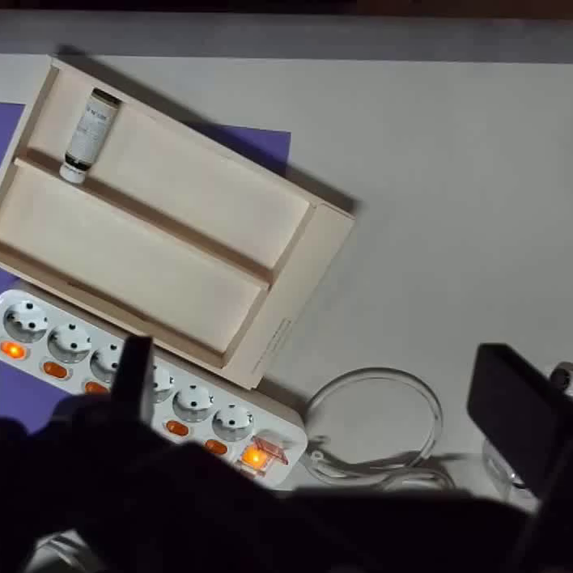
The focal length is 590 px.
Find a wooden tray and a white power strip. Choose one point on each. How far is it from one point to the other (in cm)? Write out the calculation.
Wooden tray: at (185, 245), depth ≈ 52.1 cm
White power strip: at (48, 338), depth ≈ 53.4 cm
Gap in the image plane ≈ 14.9 cm
Depth gap = 53.4 − 52.1 = 1.3 cm
Straight-line distance = √(gap in the image plane² + depth gap²) = √(14.9² + 1.3²) = 15.0 cm
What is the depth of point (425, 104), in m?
0.497
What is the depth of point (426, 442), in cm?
60.3
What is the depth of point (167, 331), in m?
0.560
